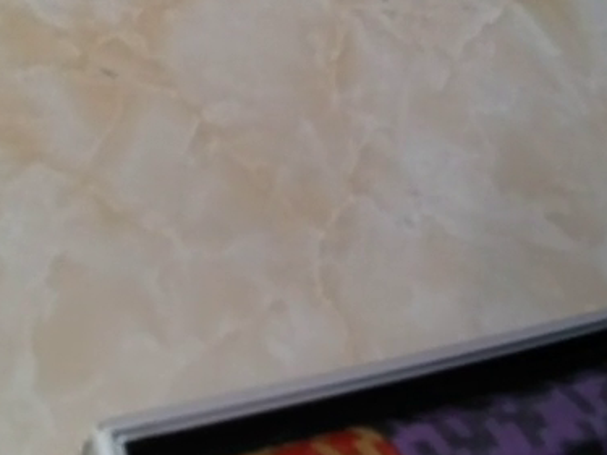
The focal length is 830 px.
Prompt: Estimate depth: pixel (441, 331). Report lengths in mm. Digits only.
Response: 215

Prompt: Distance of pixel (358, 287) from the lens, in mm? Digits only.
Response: 212

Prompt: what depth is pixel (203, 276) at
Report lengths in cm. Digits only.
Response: 19.7

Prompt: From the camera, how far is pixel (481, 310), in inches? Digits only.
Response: 8.8

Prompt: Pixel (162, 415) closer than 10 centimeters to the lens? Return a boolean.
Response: false

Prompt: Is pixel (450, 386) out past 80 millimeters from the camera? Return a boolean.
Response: true

